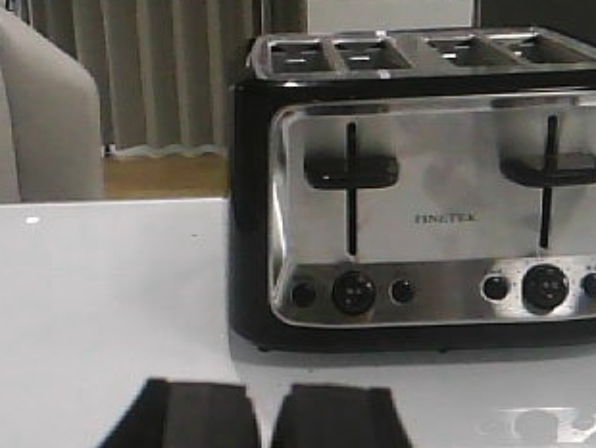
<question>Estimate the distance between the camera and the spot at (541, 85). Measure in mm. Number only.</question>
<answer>535</answer>
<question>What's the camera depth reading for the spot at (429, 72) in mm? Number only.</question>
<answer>548</answer>
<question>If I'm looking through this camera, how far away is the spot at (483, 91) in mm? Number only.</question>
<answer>533</answer>
